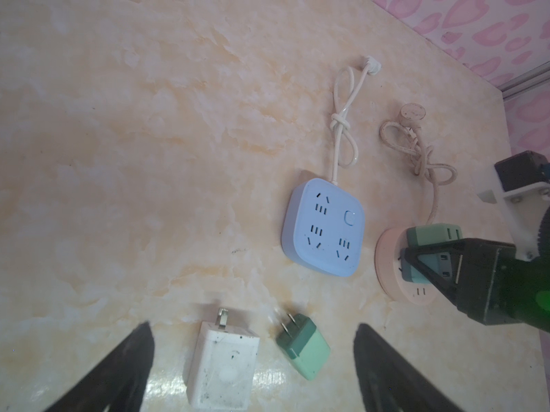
Q: If someone wants to set a spoon beside the green plug located at [303, 347] on the same side as the gripper, which side, right or left, in the camera's view should they use?
A: Left.
Q: Would the green plug located at [303, 347] survive a crop that discards everything to the right of the gripper?
A: No.
